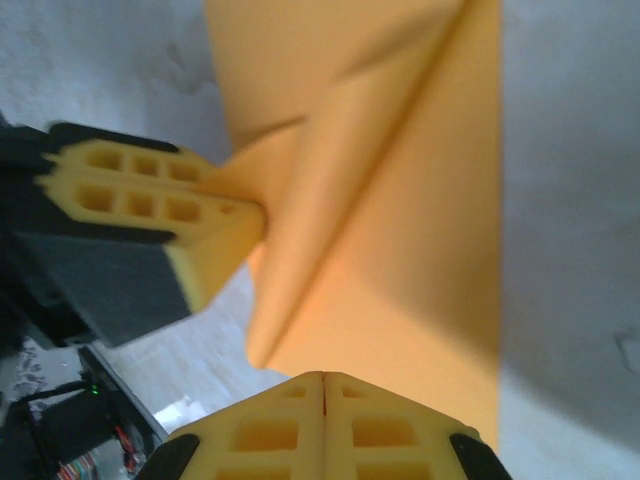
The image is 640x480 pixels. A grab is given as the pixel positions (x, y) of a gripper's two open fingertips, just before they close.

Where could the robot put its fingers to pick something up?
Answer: [[217, 137], [387, 285]]

